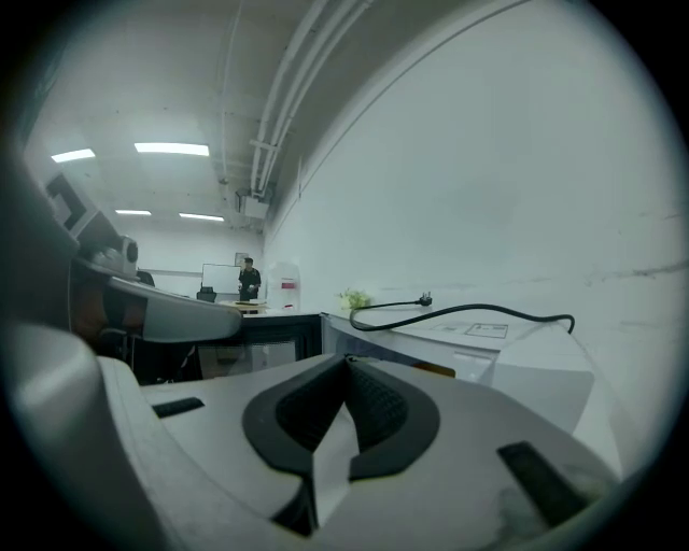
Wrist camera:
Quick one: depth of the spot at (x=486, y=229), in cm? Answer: 34.1 cm.
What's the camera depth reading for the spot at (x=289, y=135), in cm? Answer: 207.3 cm.
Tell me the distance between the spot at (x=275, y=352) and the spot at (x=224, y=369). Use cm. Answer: 12.5 cm.
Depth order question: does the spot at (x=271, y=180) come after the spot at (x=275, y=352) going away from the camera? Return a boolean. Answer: True
